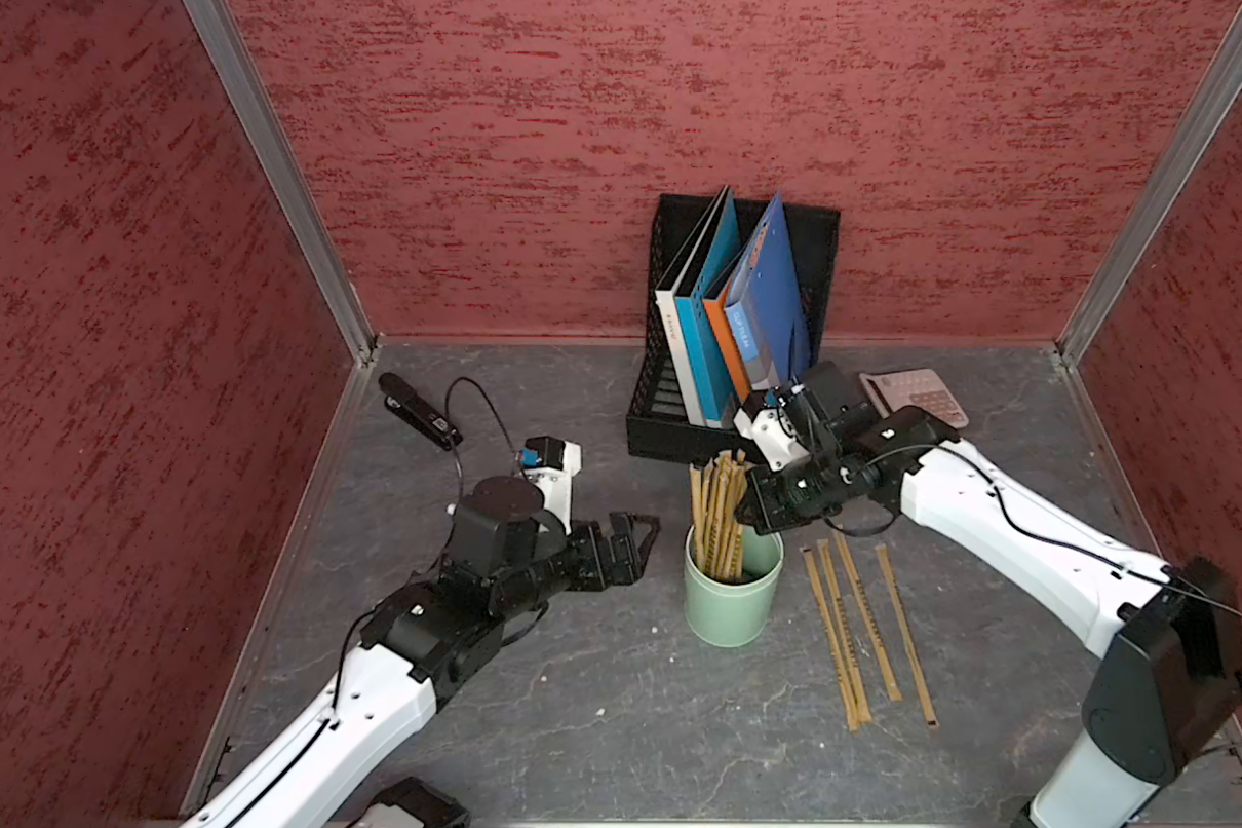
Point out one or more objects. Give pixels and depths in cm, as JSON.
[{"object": "black stapler", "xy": [401, 401], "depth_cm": 110.9}, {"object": "teal book", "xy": [703, 363], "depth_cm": 92.4}]
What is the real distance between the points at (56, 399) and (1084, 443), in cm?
126.6
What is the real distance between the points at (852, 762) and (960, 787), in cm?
11.8
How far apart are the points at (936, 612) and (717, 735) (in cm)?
32.1
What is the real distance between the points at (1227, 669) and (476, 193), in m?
0.981
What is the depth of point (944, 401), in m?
1.137
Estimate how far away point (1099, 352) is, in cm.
120.2
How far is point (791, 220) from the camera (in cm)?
103.7
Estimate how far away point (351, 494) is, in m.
1.044
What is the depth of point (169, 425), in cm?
80.6
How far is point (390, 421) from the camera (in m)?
1.123
